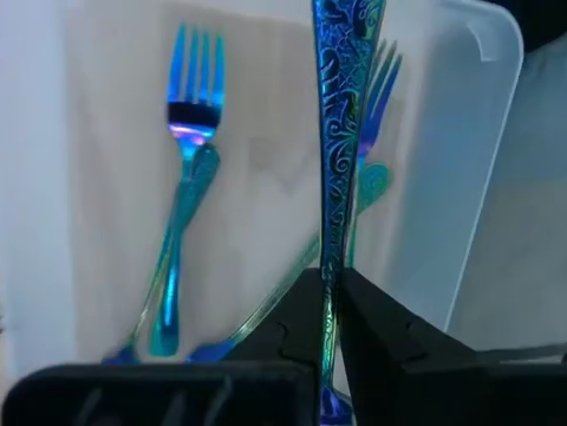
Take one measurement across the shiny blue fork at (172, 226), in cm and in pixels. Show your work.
Physical size ≈ 17.9 cm
Edges: (152, 353), (205, 31)
Size in pixels = √((205 - 152)² + (353 - 31)²) = 326 px
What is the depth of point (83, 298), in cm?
20.5
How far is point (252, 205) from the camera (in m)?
0.213
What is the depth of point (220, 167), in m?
0.202
